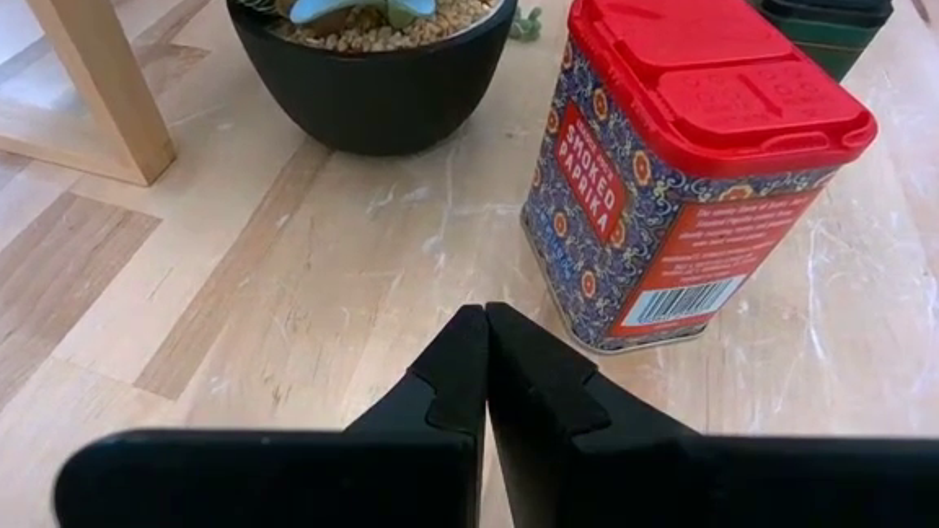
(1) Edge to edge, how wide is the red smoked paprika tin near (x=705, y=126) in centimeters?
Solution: 8.7 cm
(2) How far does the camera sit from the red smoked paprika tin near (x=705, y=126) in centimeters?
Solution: 9.9 cm
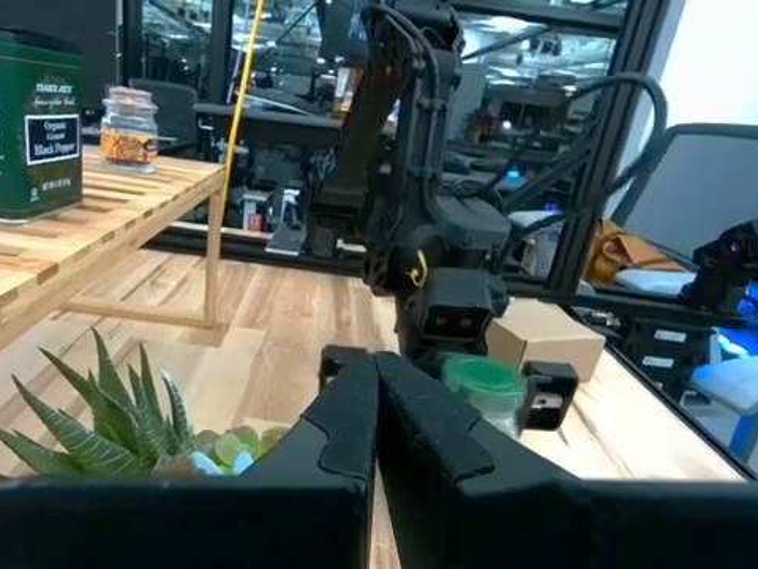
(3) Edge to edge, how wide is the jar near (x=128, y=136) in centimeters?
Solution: 3.9 cm
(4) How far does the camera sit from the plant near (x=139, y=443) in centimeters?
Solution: 20.5 cm
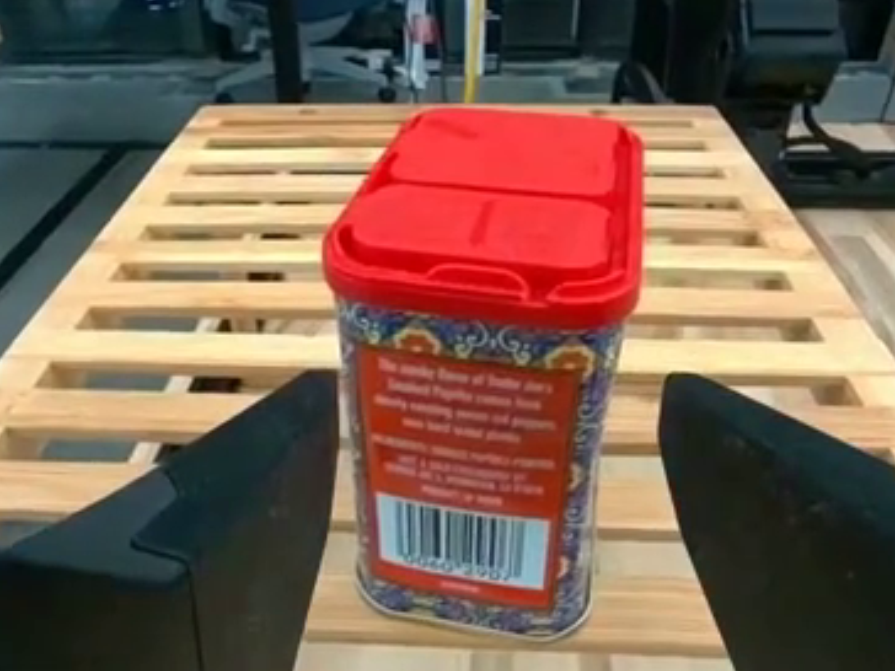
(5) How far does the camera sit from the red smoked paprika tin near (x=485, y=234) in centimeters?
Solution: 12.1 cm
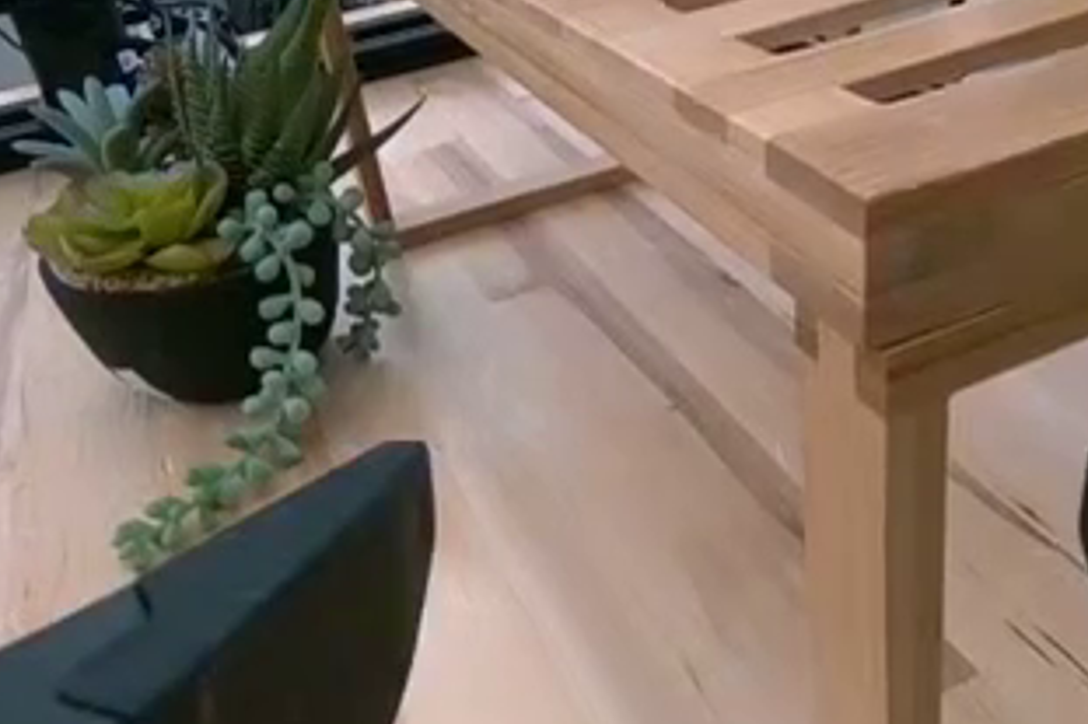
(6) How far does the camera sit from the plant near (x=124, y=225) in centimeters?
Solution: 36.2 cm
